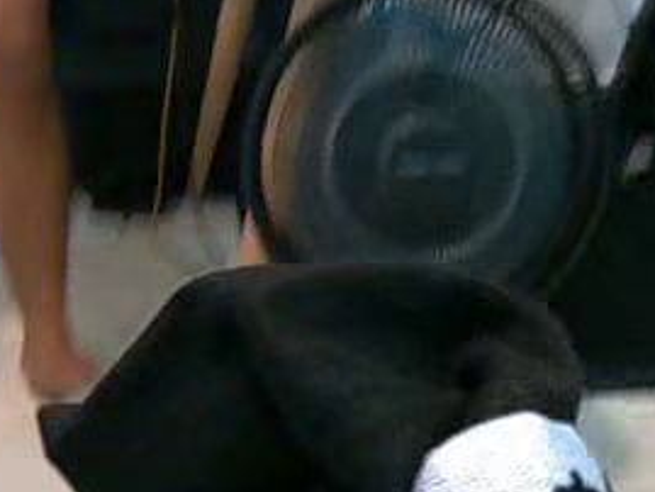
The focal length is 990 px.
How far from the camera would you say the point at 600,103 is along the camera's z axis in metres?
0.898

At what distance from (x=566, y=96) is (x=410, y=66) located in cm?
14.0

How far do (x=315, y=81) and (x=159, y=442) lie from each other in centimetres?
77.2

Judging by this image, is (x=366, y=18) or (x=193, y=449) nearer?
(x=193, y=449)

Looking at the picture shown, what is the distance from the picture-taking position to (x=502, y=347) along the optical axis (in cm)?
9.4

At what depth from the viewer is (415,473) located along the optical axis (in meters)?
0.079

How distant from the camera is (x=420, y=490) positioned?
0.077 meters

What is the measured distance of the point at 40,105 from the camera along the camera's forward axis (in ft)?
3.502

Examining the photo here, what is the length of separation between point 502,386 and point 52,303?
3.766ft

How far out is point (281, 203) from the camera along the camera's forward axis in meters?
0.909

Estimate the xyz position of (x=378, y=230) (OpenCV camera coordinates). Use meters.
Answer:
(0.047, -0.013, 0.916)

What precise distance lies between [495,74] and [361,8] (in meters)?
0.129

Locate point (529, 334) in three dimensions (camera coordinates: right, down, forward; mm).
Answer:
(20, 9, 98)

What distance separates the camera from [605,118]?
2.958 ft

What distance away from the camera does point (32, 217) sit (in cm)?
112.4

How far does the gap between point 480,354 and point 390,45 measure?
0.799 m

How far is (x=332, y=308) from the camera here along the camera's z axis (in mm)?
103

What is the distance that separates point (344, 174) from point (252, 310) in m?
0.800

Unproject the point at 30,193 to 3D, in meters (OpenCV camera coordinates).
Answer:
(-0.330, -0.056, 1.109)
